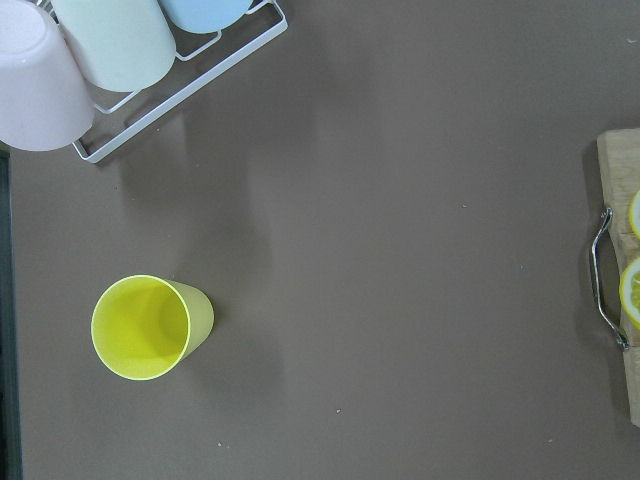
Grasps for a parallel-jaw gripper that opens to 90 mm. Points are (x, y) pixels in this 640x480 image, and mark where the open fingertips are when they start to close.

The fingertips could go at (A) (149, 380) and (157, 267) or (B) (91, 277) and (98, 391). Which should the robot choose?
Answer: A

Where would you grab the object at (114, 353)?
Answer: [[147, 267], [166, 381]]

